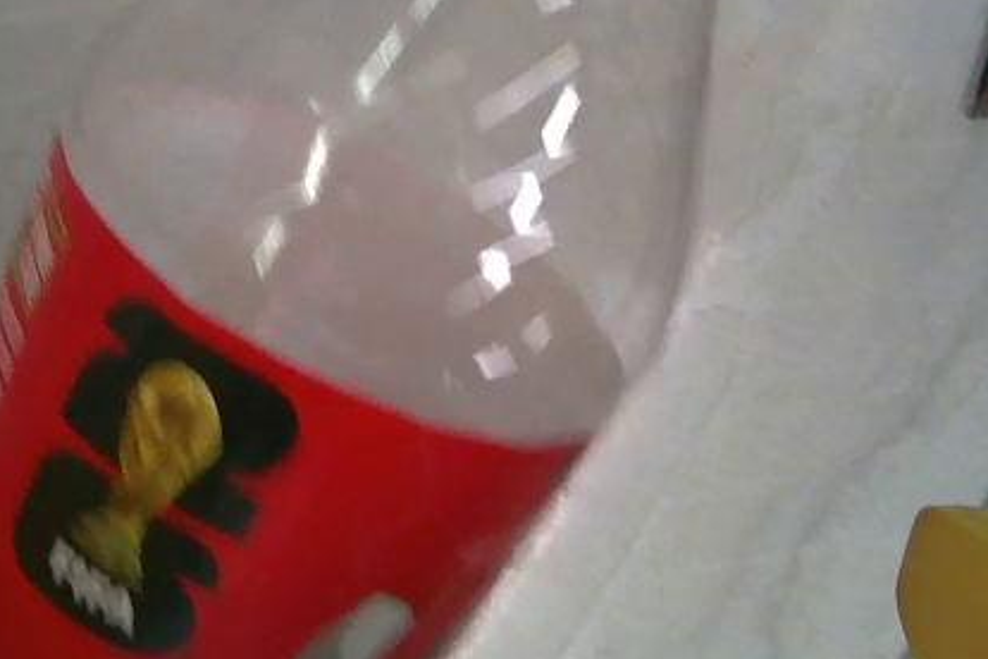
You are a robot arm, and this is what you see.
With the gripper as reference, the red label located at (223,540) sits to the left.
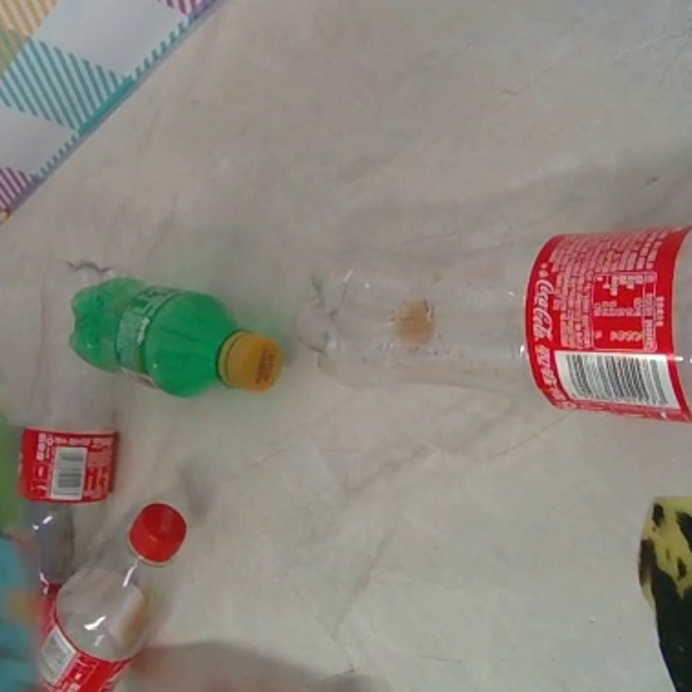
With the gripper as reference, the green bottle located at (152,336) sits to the left.
